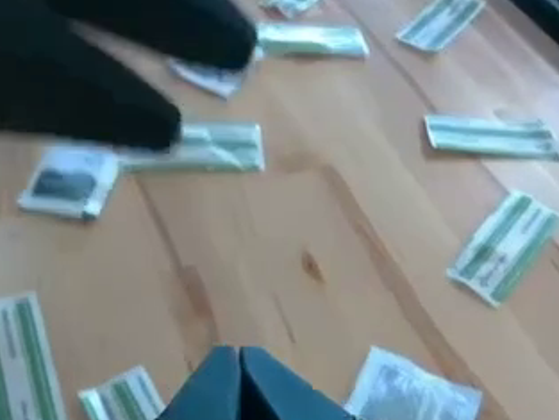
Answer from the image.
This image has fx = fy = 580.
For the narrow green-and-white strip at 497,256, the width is 3.4 centimetres.
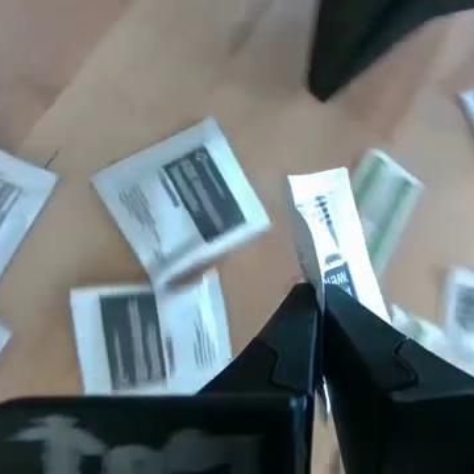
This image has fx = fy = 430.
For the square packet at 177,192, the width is 5.6 centimetres.
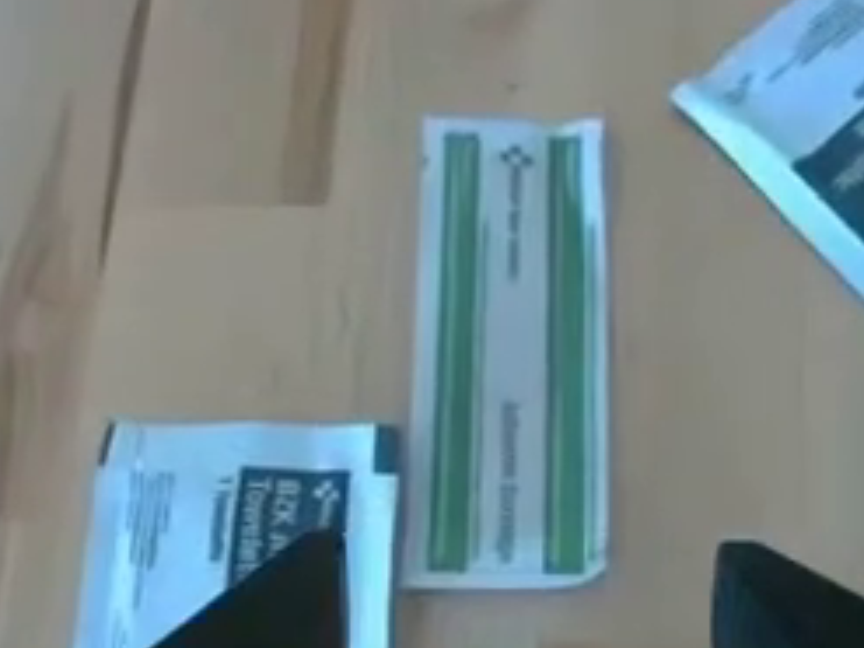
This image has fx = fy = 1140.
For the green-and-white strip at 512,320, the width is 3.3 centimetres.
